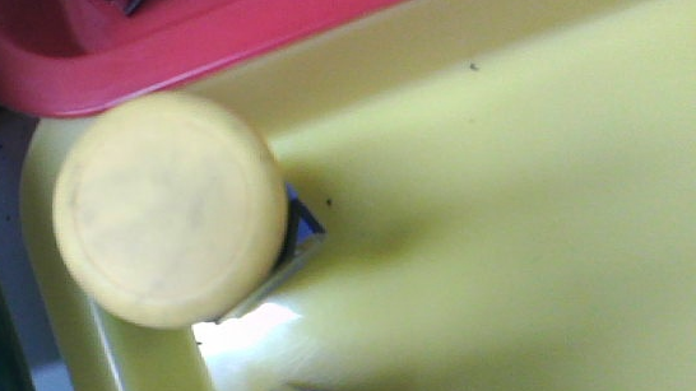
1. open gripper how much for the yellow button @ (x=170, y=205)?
roughly 38 mm
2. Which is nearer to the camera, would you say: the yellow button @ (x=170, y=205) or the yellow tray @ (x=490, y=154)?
the yellow button
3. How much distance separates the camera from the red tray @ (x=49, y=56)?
roughly 151 mm
